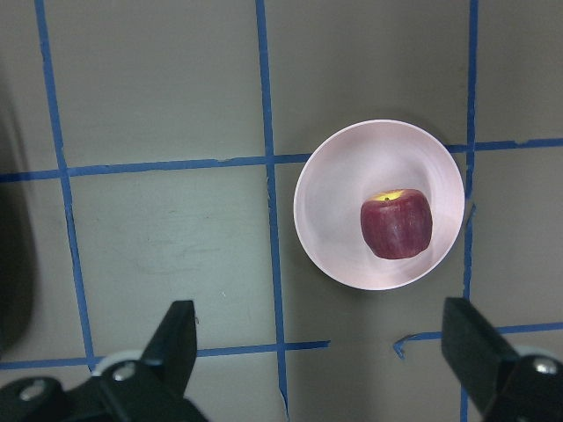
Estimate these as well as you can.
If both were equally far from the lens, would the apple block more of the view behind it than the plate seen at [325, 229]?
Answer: no
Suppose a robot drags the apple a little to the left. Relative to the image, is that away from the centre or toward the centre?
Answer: toward the centre
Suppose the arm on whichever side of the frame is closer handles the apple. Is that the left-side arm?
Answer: no
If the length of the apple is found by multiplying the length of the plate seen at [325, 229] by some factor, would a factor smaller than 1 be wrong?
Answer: no
